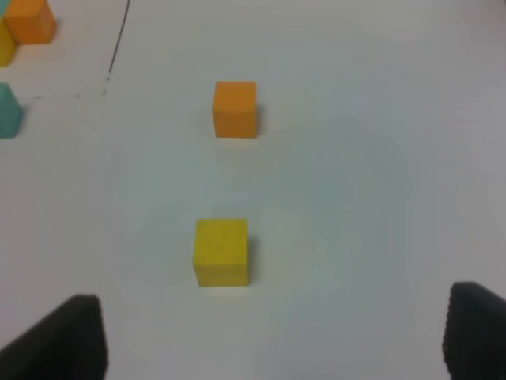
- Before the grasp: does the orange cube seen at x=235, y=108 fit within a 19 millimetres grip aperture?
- no
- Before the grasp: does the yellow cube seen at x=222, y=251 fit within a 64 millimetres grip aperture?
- yes
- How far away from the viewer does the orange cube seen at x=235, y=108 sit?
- 434 millimetres
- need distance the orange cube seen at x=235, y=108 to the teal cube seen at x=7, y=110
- 211 millimetres
